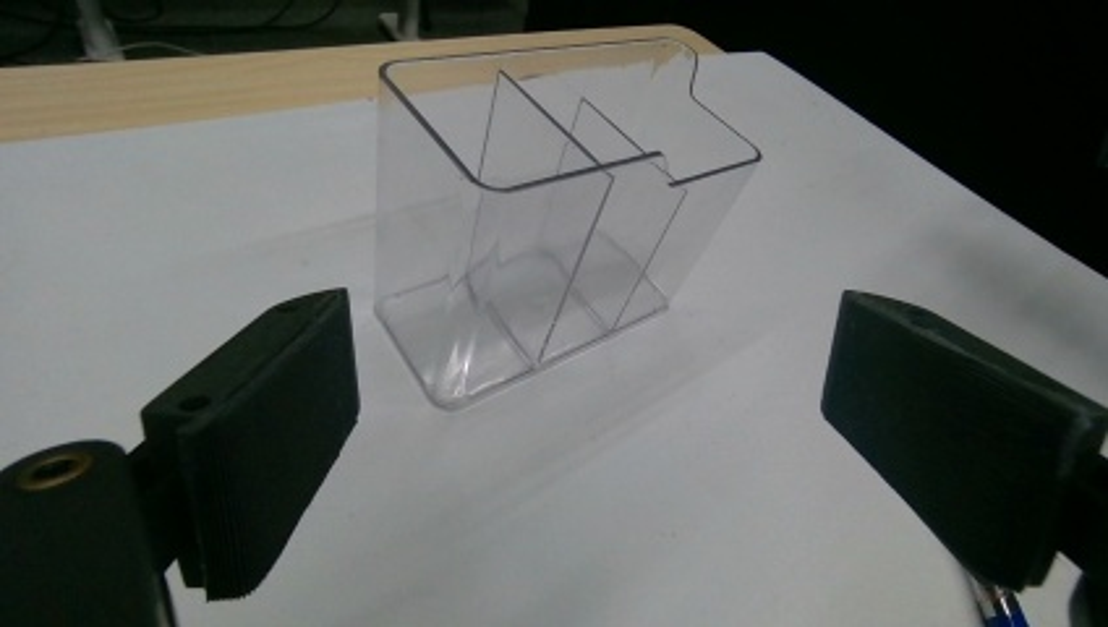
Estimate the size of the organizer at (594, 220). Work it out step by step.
Actual span: about 13.2 cm
Edges: (376, 238), (728, 208)
Span in the image = sqrt((728 - 376)^2 + (238 - 208)^2) = 353 px
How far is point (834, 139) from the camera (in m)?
0.446
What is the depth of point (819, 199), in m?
0.375
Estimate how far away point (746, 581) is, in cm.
19.3
